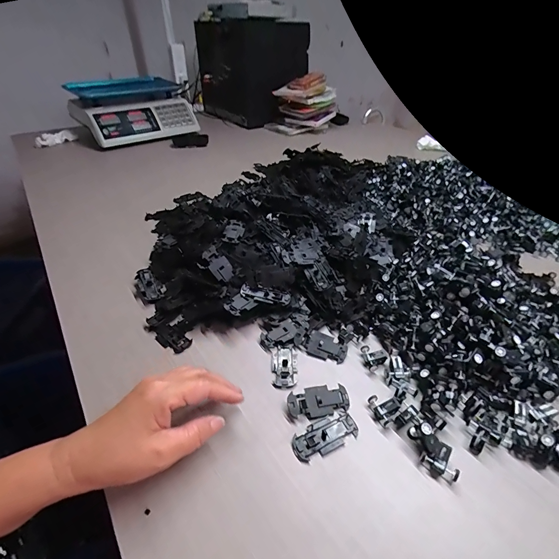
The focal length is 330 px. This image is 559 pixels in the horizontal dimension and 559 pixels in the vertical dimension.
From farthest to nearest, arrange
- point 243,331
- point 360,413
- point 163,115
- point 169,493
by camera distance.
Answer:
point 163,115 → point 243,331 → point 360,413 → point 169,493

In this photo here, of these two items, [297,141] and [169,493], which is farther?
[297,141]

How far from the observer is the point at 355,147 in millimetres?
1347

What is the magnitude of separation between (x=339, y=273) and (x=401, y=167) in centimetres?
36.0

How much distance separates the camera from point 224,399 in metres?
0.303

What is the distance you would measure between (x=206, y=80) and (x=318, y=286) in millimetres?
1146

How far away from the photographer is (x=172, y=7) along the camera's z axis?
1.138 m

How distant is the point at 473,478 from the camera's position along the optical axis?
0.297 meters

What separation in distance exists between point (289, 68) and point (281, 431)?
4.077ft

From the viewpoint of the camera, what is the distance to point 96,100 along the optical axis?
3.307ft

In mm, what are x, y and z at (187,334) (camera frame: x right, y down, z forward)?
(-119, 71, 426)

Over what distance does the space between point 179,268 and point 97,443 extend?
27.7cm

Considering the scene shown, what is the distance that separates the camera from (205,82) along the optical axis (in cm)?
125.6

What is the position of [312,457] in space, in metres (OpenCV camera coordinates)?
(0.031, 0.166, 0.307)

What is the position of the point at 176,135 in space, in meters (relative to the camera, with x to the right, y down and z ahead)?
(-0.344, -0.479, 1.093)

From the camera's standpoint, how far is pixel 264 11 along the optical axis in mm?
1074

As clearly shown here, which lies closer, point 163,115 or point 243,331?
point 243,331

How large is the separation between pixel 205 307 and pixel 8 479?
25.8cm

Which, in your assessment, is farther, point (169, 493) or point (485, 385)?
point (485, 385)

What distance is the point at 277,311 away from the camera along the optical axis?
0.449m

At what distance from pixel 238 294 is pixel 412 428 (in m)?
0.255

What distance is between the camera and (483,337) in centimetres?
36.4

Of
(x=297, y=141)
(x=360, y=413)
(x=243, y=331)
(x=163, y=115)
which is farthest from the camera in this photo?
(x=297, y=141)
